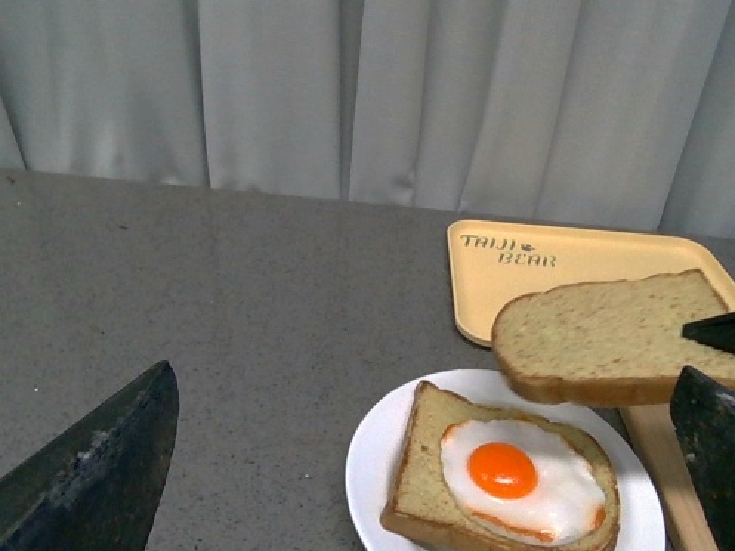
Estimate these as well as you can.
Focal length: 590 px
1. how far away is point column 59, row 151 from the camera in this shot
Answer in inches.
about 30.7 in
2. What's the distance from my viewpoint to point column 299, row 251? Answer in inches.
about 25.9 in
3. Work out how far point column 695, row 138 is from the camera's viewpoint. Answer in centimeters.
about 70.2 cm
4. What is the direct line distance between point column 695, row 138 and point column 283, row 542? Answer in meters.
about 0.650 m
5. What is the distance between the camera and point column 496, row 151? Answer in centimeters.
about 70.0 cm
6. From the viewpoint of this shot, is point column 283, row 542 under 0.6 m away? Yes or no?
yes
